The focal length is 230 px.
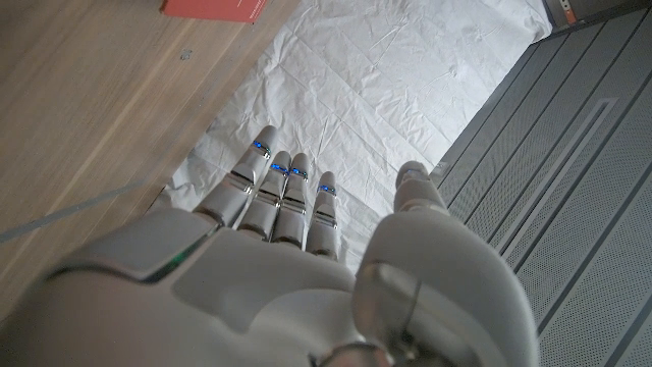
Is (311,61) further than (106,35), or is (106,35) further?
(311,61)

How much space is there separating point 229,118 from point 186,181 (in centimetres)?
25.8

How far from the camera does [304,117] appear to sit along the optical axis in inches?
33.50

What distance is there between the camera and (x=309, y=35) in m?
0.81

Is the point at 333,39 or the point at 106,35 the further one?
the point at 333,39

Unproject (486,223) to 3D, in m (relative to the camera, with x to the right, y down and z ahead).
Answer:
(1.076, 0.210, 1.475)

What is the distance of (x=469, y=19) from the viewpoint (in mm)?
942

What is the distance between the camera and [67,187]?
28.3cm

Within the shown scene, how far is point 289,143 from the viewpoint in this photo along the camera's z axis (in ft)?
2.80

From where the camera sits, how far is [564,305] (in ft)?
3.32

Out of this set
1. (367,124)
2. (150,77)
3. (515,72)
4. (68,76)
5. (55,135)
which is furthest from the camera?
(515,72)

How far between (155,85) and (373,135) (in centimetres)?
77.1

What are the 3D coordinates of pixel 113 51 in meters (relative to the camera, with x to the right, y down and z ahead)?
(-0.194, -0.119, 0.211)

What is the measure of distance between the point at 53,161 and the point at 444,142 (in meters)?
1.17

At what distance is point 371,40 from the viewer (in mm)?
862

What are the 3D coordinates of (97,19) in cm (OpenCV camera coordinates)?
(-17.6, -12.2, 17.7)

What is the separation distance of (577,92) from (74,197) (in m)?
2.38

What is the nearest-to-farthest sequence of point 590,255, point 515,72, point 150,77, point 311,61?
point 150,77
point 311,61
point 590,255
point 515,72

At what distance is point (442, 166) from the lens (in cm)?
205.8

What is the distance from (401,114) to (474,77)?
0.38 m

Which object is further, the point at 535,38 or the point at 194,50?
the point at 535,38

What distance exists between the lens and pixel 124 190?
0.46 m

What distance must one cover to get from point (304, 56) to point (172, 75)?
22.72 inches
